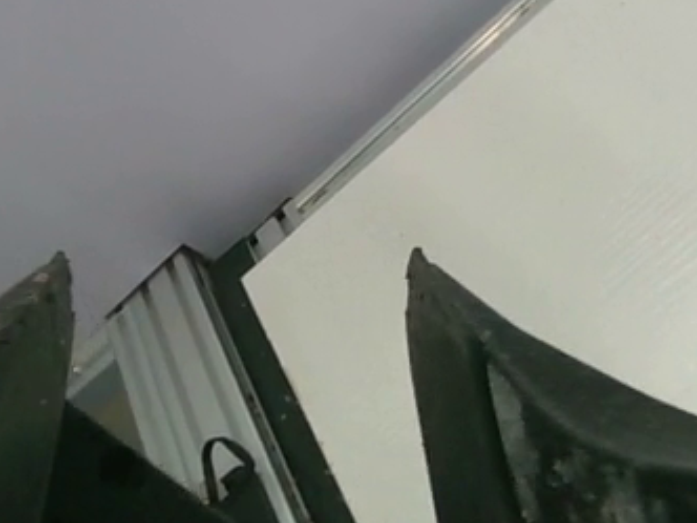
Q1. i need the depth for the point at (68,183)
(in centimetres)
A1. 56.2cm

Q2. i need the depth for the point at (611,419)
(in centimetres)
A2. 8.4cm

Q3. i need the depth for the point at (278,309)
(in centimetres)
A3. 57.8cm

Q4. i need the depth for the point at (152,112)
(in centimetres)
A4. 54.9cm

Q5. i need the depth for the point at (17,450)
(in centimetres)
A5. 11.6cm

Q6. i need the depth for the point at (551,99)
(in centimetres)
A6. 52.0cm

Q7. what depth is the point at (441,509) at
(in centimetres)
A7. 12.8cm

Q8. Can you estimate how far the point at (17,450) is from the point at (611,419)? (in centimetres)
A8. 8.0cm

